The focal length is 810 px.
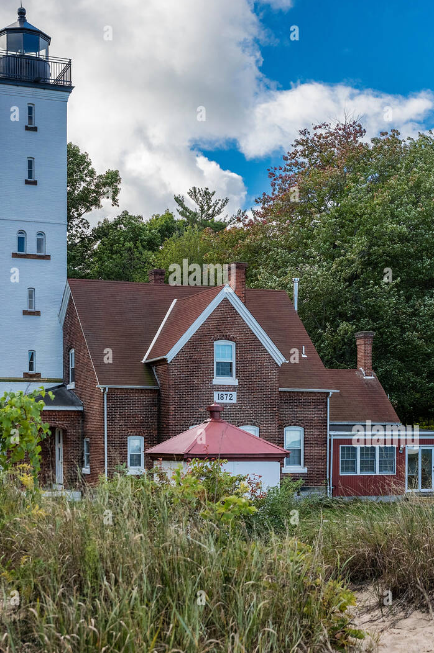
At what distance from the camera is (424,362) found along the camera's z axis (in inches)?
1592

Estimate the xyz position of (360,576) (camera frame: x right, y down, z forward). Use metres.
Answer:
(1.75, 3.05, 9.98)

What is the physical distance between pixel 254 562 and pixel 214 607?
2.63ft

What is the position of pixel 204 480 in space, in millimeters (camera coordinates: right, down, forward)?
(-161, 2025, 10729)

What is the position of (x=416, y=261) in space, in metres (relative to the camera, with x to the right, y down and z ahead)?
(10.05, -3.30, 40.87)

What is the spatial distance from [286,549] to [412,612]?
6.87 ft

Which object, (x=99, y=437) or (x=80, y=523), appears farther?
(x=99, y=437)

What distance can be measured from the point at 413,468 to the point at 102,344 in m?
14.1

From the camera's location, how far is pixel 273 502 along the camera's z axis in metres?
13.6

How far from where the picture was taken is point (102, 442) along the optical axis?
1166 inches

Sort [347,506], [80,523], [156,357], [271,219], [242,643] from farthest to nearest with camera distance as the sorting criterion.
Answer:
[271,219] → [156,357] → [347,506] → [80,523] → [242,643]

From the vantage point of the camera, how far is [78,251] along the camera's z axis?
50645mm

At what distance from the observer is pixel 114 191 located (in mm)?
52138

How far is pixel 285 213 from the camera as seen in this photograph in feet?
150

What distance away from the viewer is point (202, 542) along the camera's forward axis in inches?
308

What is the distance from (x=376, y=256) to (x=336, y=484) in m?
12.2

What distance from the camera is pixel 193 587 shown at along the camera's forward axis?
23.1ft

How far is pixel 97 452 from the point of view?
98.7ft

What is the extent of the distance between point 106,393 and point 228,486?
19446mm

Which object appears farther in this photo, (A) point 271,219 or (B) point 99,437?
(A) point 271,219

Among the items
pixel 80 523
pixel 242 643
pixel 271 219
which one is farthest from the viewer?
pixel 271 219

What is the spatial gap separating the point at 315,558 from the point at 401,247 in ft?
106

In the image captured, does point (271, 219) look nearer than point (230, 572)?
No
